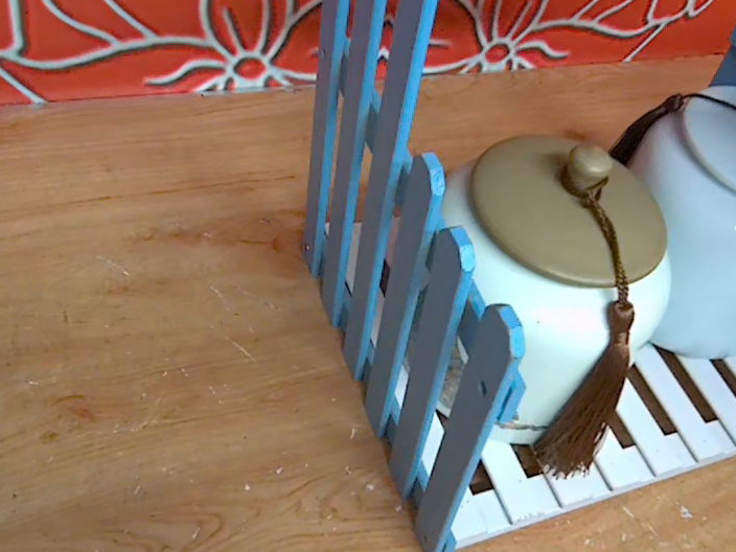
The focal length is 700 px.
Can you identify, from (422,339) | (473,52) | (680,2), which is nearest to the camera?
(422,339)

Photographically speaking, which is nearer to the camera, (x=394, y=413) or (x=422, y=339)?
(x=422, y=339)

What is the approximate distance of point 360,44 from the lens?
311 mm

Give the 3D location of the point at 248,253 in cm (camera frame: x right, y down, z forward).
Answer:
(-7.5, -1.1, 45.3)

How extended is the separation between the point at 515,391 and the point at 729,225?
7.76 inches

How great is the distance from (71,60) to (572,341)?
15.98 inches

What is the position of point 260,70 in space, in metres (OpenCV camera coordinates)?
(-0.084, -0.150, 0.588)

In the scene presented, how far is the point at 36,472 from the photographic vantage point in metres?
0.335

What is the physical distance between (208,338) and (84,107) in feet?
0.702

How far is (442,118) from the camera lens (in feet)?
1.933

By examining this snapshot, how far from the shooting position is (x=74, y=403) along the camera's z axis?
36.3 centimetres

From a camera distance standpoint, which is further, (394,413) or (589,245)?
(394,413)

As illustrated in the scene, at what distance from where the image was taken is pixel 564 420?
34.0 cm

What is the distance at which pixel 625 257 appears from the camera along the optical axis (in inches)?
12.39

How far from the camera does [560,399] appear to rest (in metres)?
0.337

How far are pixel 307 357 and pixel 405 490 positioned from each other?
3.86 inches

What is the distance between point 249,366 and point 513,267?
0.537 ft

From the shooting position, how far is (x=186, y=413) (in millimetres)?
369

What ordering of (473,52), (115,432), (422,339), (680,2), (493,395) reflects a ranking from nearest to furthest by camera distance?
(493,395) → (422,339) → (115,432) → (473,52) → (680,2)

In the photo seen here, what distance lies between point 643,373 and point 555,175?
155 mm

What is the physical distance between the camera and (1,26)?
495mm

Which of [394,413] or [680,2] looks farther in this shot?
[680,2]

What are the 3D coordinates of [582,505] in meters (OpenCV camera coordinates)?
(0.116, 0.116, 0.363)
